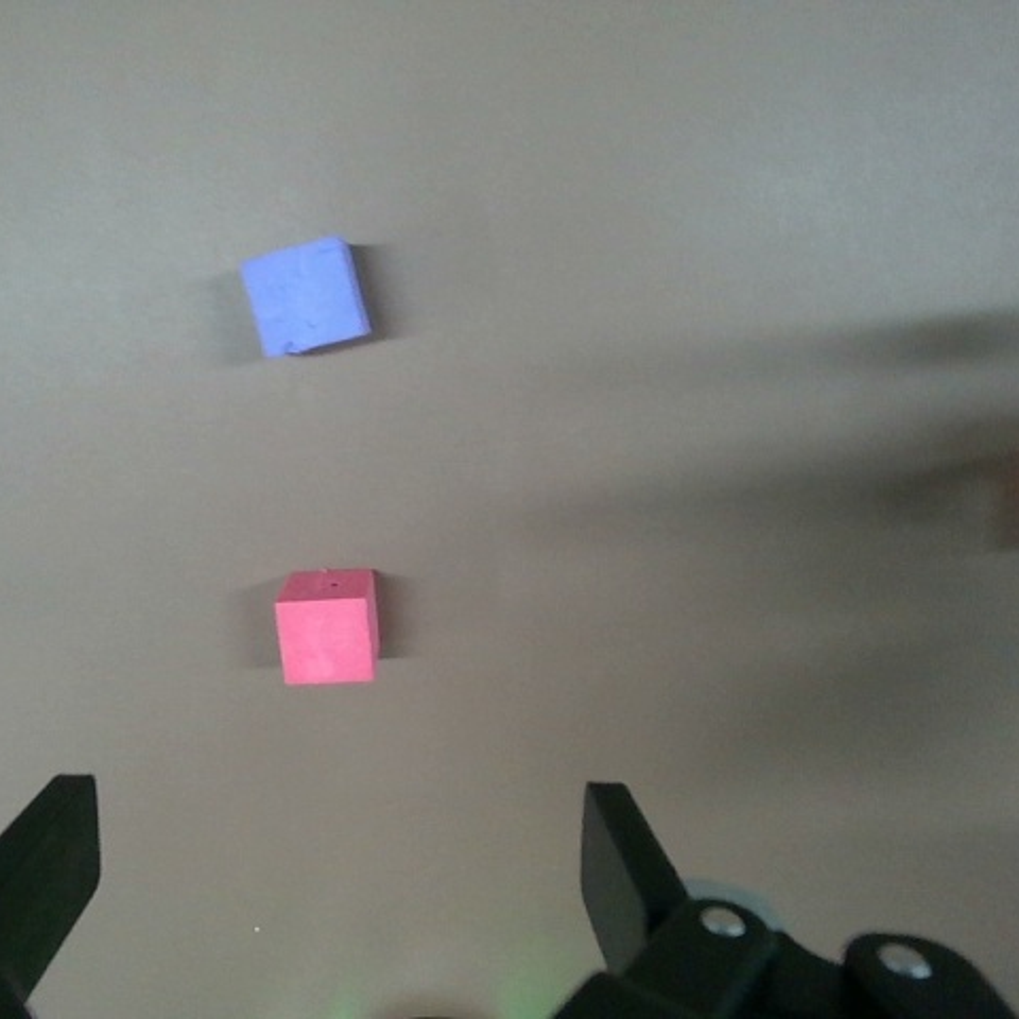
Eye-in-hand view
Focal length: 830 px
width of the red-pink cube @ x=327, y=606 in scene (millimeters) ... 64
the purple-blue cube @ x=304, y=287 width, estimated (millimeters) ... 65
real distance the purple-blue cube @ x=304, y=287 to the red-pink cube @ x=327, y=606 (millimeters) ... 200
